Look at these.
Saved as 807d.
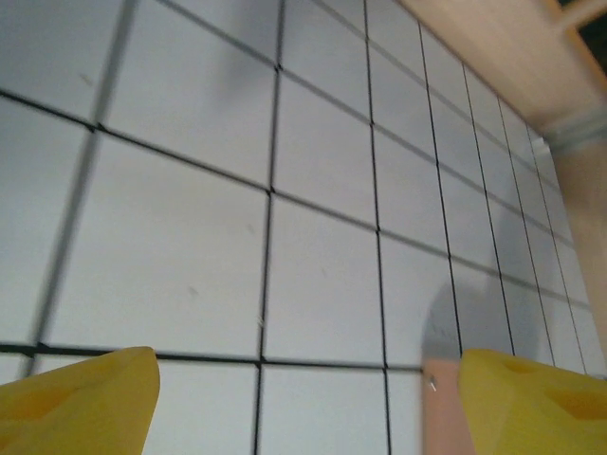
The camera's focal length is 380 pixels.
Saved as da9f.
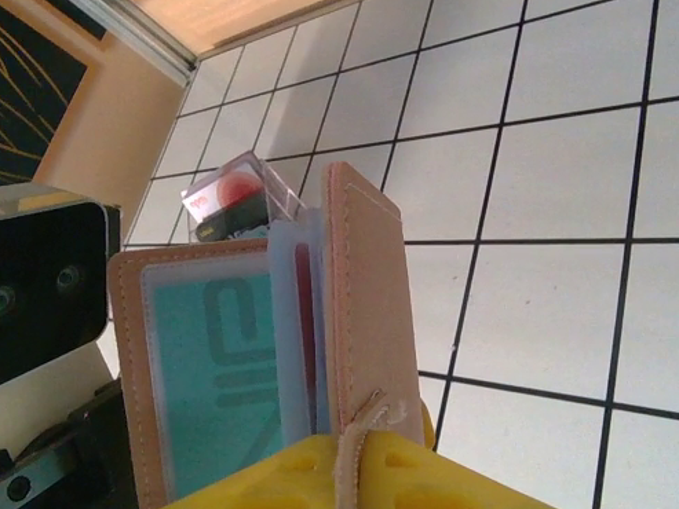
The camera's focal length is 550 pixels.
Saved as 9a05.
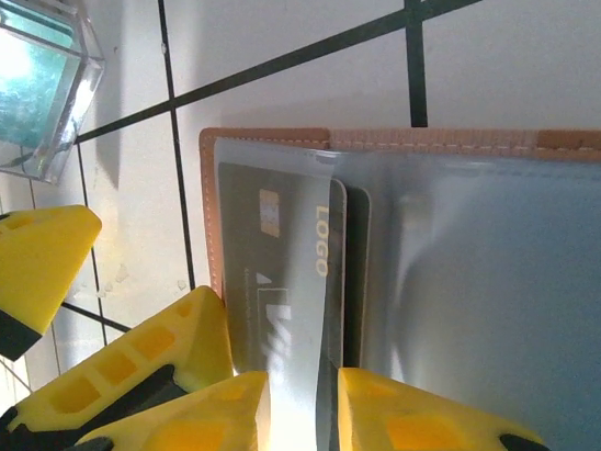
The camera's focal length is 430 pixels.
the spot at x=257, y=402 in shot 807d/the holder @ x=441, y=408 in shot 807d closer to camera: the spot at x=257, y=402 in shot 807d
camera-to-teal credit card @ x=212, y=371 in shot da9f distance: 12.6cm
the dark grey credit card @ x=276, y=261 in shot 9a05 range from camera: 12.0cm
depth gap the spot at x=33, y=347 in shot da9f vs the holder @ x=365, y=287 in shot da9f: 4.4cm
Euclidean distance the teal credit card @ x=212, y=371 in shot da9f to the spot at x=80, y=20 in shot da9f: 80.1cm
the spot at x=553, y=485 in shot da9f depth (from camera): 29.9cm
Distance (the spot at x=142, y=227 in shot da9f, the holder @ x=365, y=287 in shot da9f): 66.7cm
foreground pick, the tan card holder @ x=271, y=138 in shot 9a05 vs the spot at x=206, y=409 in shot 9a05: the spot at x=206, y=409 in shot 9a05
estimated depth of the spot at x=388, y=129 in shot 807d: 34.1cm
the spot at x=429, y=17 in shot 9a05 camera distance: 9.0cm
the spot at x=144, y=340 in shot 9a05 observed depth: 12.4cm
